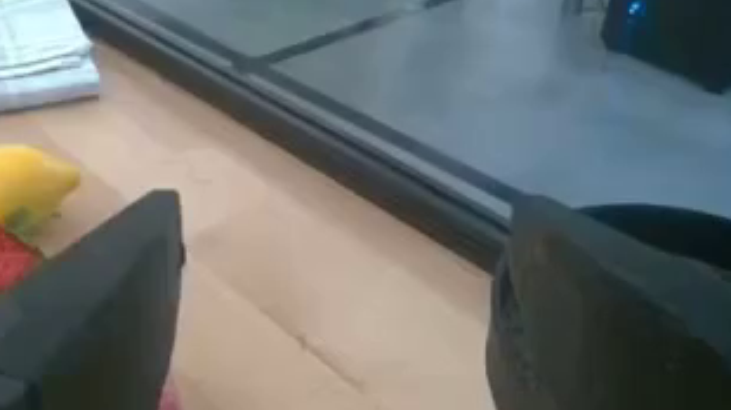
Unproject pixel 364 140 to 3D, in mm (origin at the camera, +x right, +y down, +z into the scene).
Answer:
(-2, -37, 434)

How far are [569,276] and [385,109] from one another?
7.163ft

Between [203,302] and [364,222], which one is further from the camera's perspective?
[364,222]

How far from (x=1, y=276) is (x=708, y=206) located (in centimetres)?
192.4

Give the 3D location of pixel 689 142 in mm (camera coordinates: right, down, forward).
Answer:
(896, -182, 2254)

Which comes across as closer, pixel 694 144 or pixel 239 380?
pixel 239 380

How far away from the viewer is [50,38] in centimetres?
49.2

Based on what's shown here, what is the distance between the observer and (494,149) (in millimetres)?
2129

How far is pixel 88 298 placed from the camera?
7.2 centimetres

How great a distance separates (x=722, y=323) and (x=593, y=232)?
2.3 cm

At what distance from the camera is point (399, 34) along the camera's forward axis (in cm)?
275.5

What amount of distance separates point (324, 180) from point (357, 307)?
10.2 cm

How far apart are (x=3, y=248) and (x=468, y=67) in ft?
7.752

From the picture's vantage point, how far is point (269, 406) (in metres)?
0.296

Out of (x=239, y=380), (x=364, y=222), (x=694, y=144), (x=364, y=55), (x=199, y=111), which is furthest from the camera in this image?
(x=364, y=55)

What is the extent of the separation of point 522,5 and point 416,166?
2885mm

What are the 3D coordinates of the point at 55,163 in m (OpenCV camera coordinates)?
(-0.148, -0.019, 0.349)

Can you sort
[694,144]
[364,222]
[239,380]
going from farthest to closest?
1. [694,144]
2. [364,222]
3. [239,380]

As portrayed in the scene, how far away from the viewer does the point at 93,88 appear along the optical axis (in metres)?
0.472

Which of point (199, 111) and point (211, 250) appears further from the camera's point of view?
point (199, 111)

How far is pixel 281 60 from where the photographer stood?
248.1cm

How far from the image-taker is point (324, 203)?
409 millimetres

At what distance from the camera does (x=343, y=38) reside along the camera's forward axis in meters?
2.663
